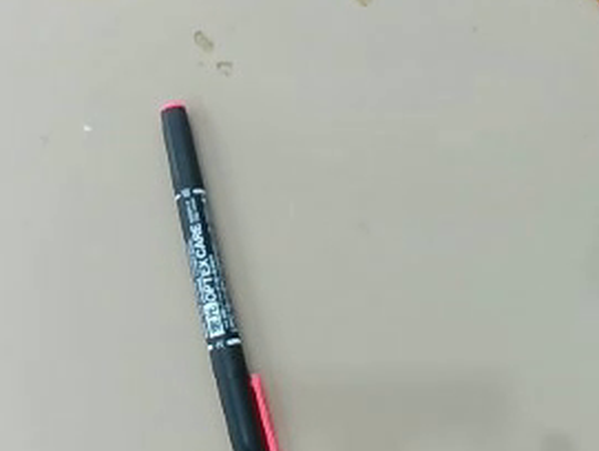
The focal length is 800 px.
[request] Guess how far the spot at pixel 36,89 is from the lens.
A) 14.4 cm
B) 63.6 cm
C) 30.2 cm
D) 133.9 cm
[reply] C
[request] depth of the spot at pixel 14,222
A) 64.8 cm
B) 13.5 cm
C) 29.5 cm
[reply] C
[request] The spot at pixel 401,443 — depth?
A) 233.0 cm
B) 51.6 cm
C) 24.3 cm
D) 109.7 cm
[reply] C
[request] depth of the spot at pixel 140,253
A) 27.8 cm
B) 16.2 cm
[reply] A
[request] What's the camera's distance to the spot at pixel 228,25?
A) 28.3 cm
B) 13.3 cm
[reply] A
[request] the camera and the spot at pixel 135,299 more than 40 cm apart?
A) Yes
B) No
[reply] B
